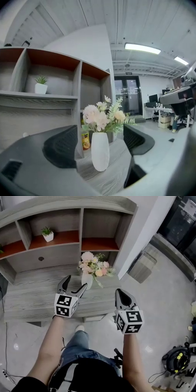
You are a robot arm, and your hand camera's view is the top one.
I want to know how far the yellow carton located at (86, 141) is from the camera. 32.3 cm.
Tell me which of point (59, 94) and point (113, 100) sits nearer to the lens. Point (59, 94).
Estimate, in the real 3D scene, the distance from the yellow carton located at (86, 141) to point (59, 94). 34.4 cm.
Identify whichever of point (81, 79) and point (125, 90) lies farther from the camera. Point (125, 90).
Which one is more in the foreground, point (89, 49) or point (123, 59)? Point (89, 49).
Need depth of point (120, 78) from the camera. 323.4 cm.
